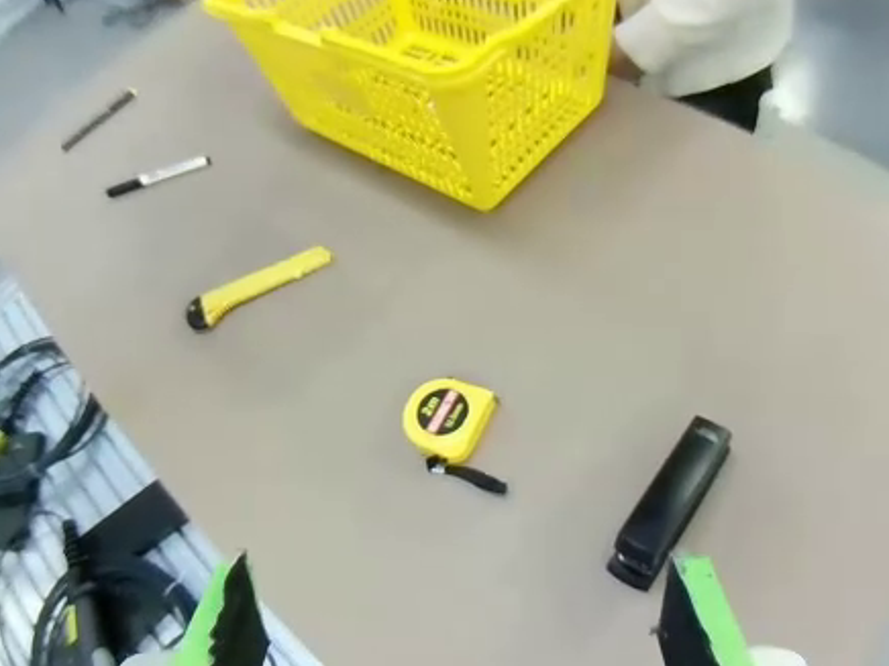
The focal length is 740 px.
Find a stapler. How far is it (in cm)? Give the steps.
Location: (671, 500)
Opposite edges: (621, 582), (715, 424)
Apparent size = sqrt((715 - 621)**2 + (582 - 424)**2) = 184 px
Physical size ~ 12.1 cm
Depth = focal length * physical size / apparent size = 740 * 12.1 / 184 = 48.7 cm
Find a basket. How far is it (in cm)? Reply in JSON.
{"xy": [423, 7], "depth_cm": 79.0}
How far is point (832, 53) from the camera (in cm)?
201.8
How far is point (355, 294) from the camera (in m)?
0.643
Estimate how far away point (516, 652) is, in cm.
45.3
